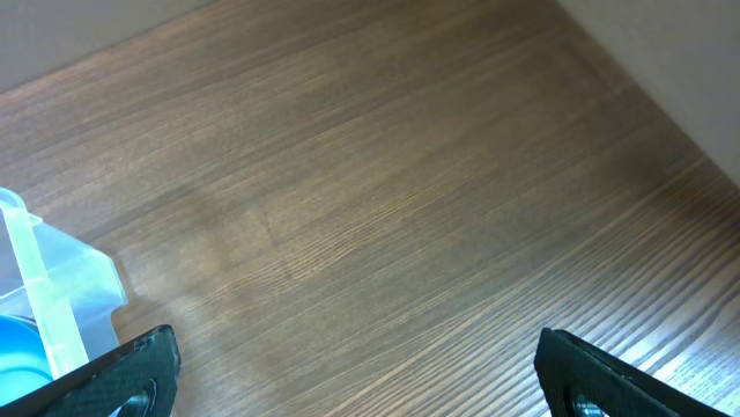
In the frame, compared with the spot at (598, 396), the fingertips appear higher.
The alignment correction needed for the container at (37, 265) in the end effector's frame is 223 millimetres left and 69 millimetres down.
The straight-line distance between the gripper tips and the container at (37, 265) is 271 millimetres.
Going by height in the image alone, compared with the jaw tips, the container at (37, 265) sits higher.
